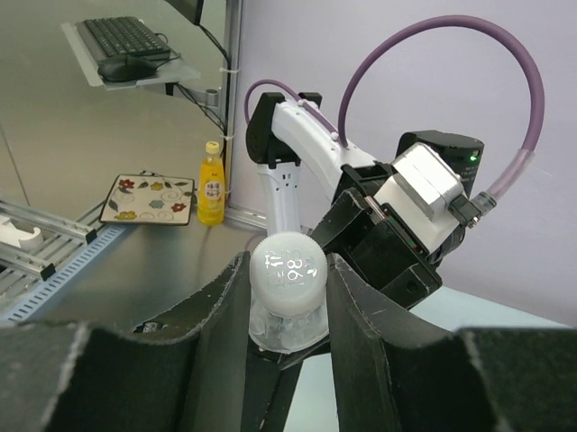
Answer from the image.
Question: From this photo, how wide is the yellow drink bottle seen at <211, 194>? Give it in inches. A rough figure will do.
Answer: About 2 in, judging by the image.

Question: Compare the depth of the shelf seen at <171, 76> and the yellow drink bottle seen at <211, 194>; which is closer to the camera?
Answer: the shelf

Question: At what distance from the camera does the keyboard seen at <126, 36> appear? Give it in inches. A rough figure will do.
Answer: Roughly 31 in.

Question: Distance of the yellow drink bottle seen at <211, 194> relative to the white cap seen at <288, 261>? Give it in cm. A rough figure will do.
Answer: My estimate is 75 cm.

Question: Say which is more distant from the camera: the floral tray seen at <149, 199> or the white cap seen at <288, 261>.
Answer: The farther one is the floral tray.

